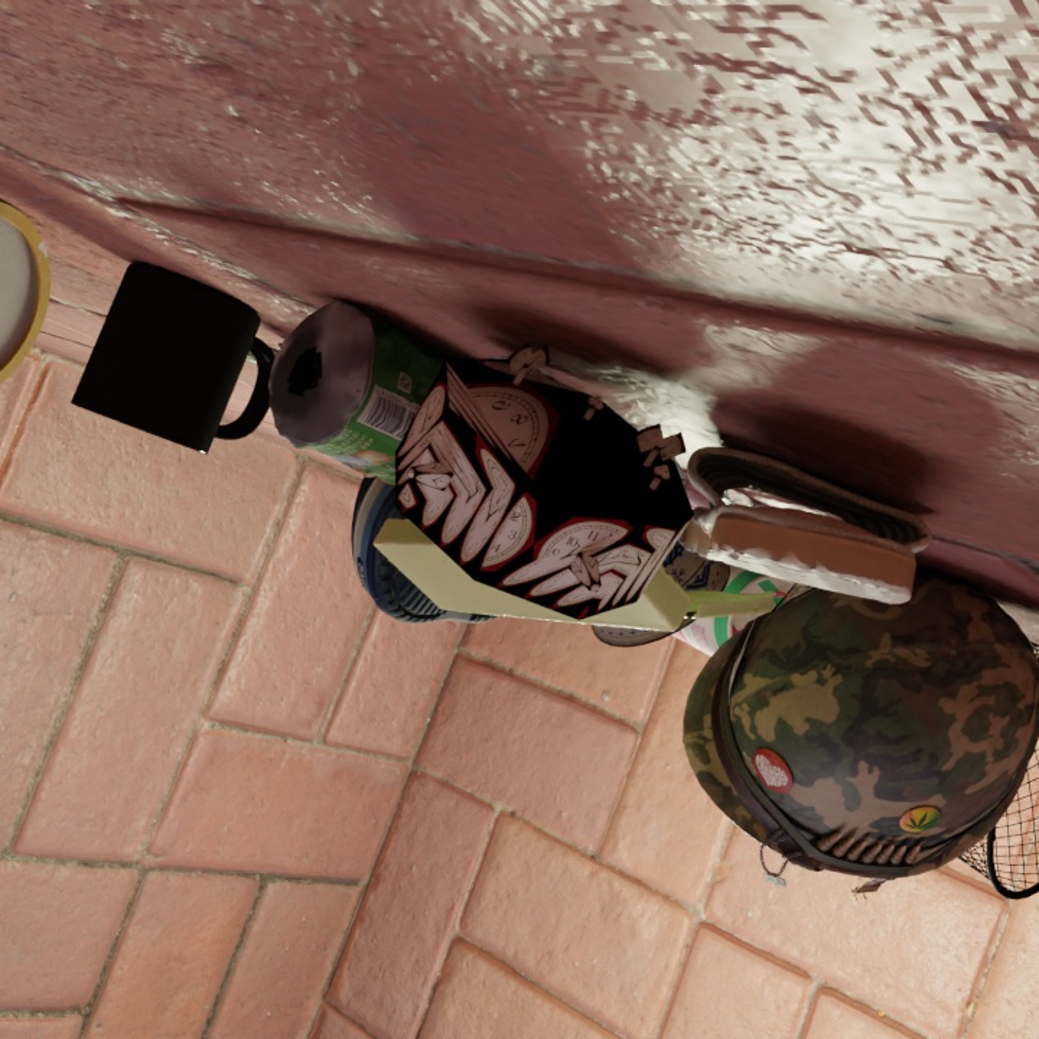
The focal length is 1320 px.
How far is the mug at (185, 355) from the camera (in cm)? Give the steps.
Opposite edges: (95, 340), (268, 409)
Real size across the view ≈ 11.0 cm
Size in pixels = sqrt((268 - 95)^2 + (409 - 340)^2) = 186 px
Depth = focal length * real size / size in pixels = 1320 * 11.0 / 186 = 78.1 cm
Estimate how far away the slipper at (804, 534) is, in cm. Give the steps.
Opposite edges: (685, 474), (927, 544)
Real size across the view ≈ 11.4 cm
Size in pixels = sqrt((927 - 685)^2 + (544 - 474)^2) = 252 px
Depth = focal length * real size / size in pixels = 1320 * 11.4 / 252 = 59.7 cm
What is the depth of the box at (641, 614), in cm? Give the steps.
Opposite edges: (379, 533), (770, 611)
Real size across the view ≈ 21.4 cm
Size in pixels = sqrt((770 - 379)^2 + (611 - 533)^2) = 399 px
Depth = focal length * real size / size in pixels = 1320 * 21.4 / 399 = 70.8 cm
